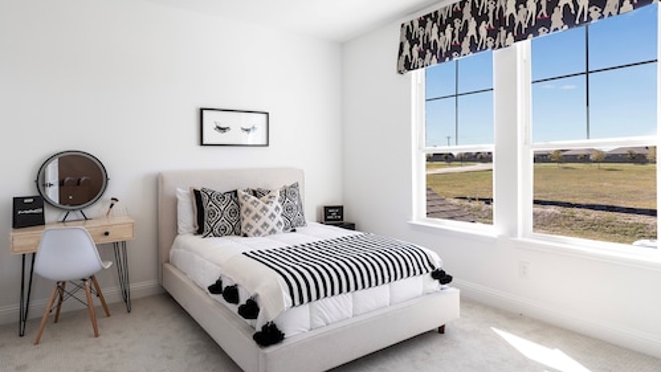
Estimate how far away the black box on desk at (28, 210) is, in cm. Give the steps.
Opposite edges: (28, 195), (28, 227)
Real span ~ 24.4 cm
Span in pixels = 227 - 195 = 32 px
Focal length ~ 390 px
Depth = focal length * real span / span in pixels = 390 * 24.4 / 32 = 297.4 cm
